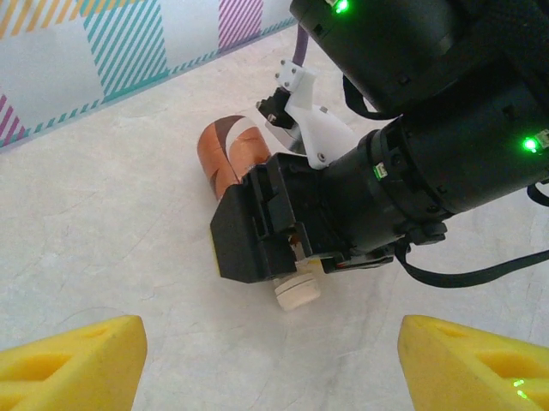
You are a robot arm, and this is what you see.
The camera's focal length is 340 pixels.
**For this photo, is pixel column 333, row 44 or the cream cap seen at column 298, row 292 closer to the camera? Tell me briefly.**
That would be pixel column 333, row 44.

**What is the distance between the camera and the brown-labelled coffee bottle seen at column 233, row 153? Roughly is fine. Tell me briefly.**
About 266 mm.

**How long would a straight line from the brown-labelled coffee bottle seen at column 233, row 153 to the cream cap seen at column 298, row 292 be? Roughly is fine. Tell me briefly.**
~117 mm

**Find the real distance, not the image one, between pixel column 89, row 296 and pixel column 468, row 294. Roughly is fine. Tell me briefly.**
Estimated: 314 mm.

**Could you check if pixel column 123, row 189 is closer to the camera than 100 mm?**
no

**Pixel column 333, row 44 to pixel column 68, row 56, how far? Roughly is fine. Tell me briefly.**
Somewhere around 304 mm.

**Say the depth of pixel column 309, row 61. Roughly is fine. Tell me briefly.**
471 mm from the camera.

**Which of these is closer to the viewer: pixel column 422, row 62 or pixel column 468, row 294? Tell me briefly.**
That would be pixel column 422, row 62.

